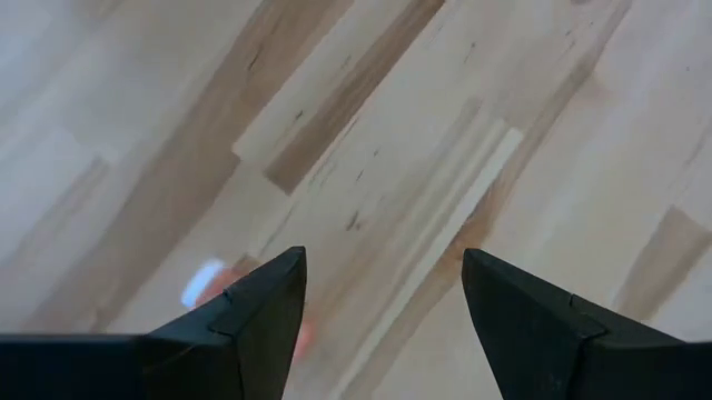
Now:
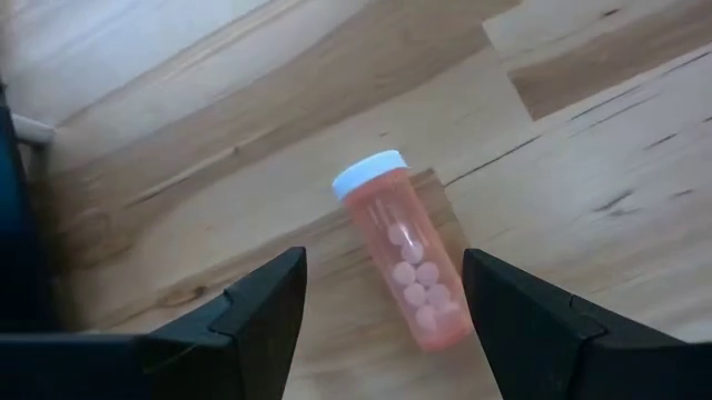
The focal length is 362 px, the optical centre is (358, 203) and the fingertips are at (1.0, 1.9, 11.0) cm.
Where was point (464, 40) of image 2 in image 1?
[222, 165]
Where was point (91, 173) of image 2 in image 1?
out of view
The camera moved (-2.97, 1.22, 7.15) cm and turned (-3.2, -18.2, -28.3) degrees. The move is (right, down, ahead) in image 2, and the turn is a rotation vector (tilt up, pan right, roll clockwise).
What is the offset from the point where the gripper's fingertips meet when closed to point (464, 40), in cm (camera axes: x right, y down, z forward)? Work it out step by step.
Same point in image 1: (222, 165)
Lens distortion: small
With the camera's turn undone = (222, 165) rotated by (3.2, 18.2, 28.3) degrees = (375, 117)
Parallax in x = 375 - 464 = -89 px
Pixels from centre = 375 - 358 = 17 px
Depth = (focal length × move right - pixels from centre × move ahead) / parallax = (362 × (-2.97) - 17 × 7.15) / (-89) = (-1075.14 - 121.55) / (-89) = -1196.69 / (-89) = 13.4 cm
Right of the camera = (x - centre x) × depth / focal length = (464 - 358) × 13.4 / 362 = 3.9 cm
Down from the camera = (y - centre y) × depth / focal length = (40 - 203) × 13.4 / 362 = -6.0 cm
From the fingertips = (right, down, depth) - fingertips = (3.9, -6.0, 13.4) - (1.0, 1.9, 11.0) = (2.9, -7.9, 2.4) cm
Between the fingers? no
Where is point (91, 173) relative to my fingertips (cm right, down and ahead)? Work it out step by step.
Same point in image 1: out of view, so can't triangulate
Estimated depth ≈ 16.3 cm
Right of the camera ≈ -12.2 cm
Down from the camera ≈ -1.3 cm
From the fingertips = (right, down, depth) - fingertips = (-12.2, -1.3, 16.3) - (1.0, 1.9, 11.0) = (-13.2, -3.2, 5.3) cm
Between the fingers? no
